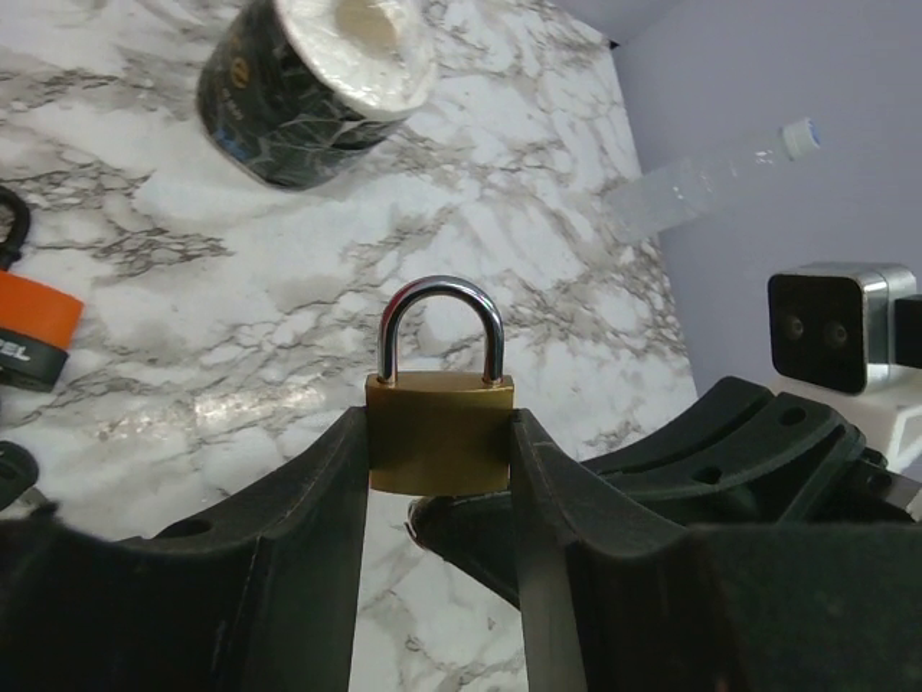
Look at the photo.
1. Suppose the orange-and-black padlock at x=39, y=316 moved straight down the image without any sideways drift. Would it end up in the right half of the frame?
no
2. If the orange-and-black padlock at x=39, y=316 and the brass padlock at x=437, y=424 traded places, would the orange-and-black padlock at x=39, y=316 end up to the right or left of the brass padlock at x=437, y=424?
right
3. In pixel coordinates where y counts downward from the top row, which of the orange-and-black padlock at x=39, y=316 or the brass padlock at x=437, y=424 has the larger y value?
the brass padlock
4. If you rotated this photo by 180 degrees, would the brass padlock at x=437, y=424 be the lower of the two, compared with the orange-and-black padlock at x=39, y=316?
no
